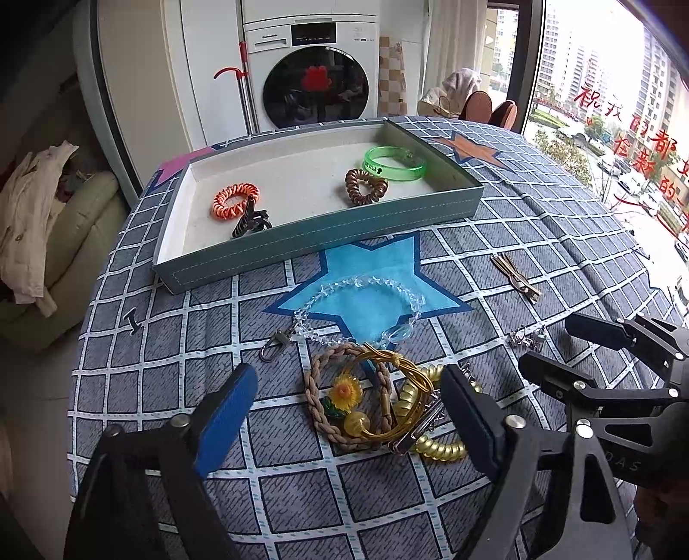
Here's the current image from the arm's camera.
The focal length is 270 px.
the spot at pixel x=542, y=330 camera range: 15.3 centimetres
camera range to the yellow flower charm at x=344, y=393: 13.2 centimetres
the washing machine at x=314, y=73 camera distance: 86.9 centimetres
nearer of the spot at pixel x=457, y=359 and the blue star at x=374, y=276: the spot at pixel x=457, y=359
